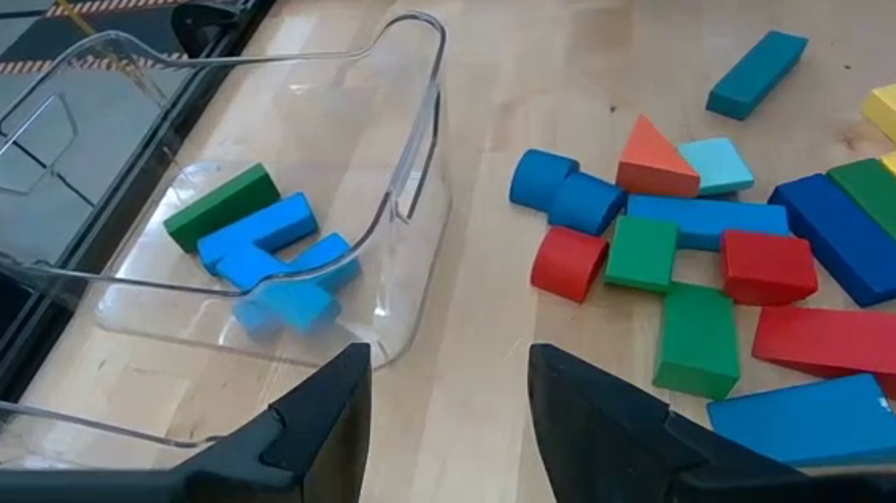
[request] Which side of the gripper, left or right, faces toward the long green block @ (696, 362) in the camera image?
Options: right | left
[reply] right
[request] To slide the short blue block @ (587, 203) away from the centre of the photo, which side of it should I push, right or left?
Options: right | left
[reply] left
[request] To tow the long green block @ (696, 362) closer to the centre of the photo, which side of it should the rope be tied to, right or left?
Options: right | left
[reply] left
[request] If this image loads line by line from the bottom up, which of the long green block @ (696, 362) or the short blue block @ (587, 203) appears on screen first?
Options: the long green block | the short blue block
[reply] the long green block
